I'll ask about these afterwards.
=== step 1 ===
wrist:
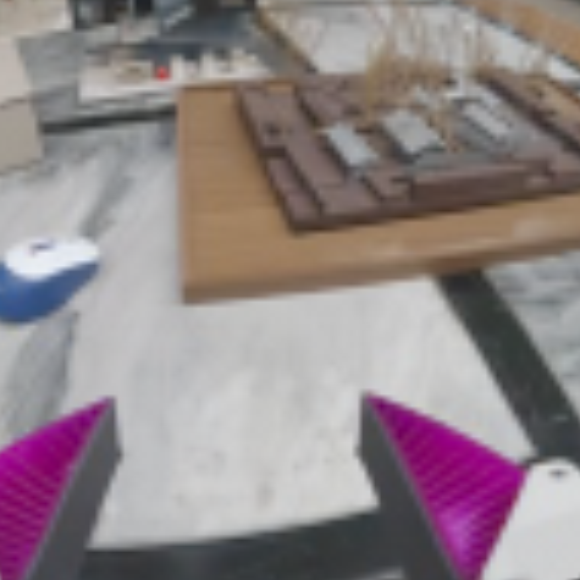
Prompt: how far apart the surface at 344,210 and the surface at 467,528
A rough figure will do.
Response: Around 382 mm, point to point.

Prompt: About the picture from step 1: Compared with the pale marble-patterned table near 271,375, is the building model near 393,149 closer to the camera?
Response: No.

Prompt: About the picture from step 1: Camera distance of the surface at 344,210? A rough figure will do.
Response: 460 mm.

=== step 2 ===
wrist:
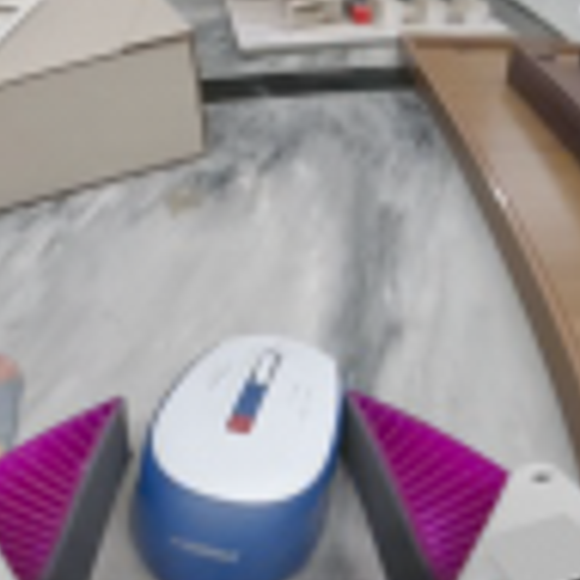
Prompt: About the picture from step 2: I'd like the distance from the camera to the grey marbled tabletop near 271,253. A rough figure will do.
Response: Approximately 281 mm.

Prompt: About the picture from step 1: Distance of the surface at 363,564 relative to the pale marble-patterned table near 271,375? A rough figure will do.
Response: Best guess: 148 mm.

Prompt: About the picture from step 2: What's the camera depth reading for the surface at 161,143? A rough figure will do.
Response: The surface at 161,143 sits about 318 mm away.

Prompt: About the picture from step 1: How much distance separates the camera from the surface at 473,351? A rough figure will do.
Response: 378 mm or so.

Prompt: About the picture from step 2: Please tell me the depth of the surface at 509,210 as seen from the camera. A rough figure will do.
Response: Estimated at 266 mm.

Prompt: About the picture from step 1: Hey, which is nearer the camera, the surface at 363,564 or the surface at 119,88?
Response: The surface at 363,564, by the look of it.

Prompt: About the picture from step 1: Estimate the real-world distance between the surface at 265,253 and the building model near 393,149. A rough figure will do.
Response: About 193 mm, straight-line.

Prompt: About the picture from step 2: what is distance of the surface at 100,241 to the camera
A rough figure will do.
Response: 288 mm or so.

